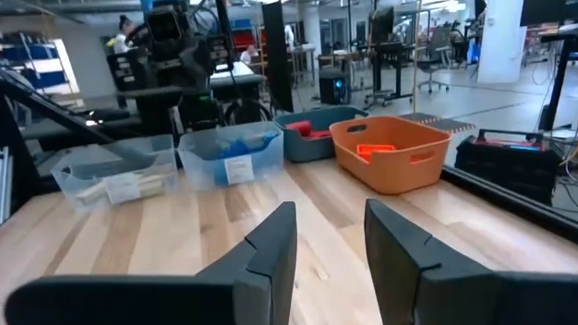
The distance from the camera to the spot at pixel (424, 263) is 6.2 cm.
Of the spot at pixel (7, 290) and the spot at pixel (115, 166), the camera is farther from the spot at pixel (115, 166).
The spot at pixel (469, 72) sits 520.6 cm from the camera.
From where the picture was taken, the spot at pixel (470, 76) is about 520.8 cm away.
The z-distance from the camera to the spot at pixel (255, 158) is 56.4 cm.
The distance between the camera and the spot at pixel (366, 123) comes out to 63.0 cm.
